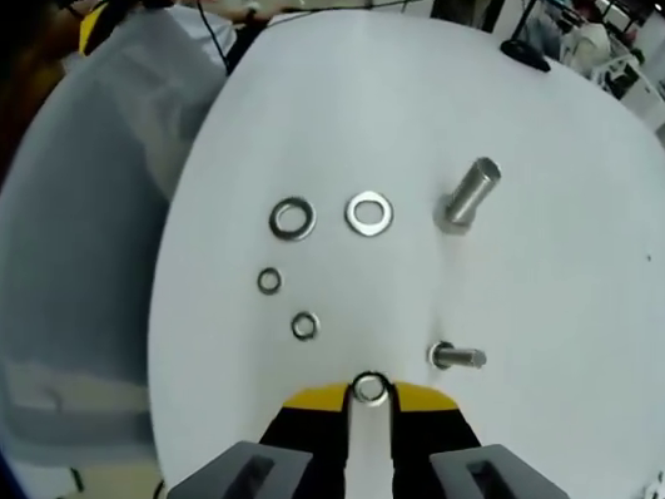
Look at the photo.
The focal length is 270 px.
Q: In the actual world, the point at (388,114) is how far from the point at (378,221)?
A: about 4.7 inches
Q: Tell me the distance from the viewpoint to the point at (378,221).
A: about 7.6 inches
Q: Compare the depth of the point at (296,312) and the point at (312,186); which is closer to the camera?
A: the point at (296,312)
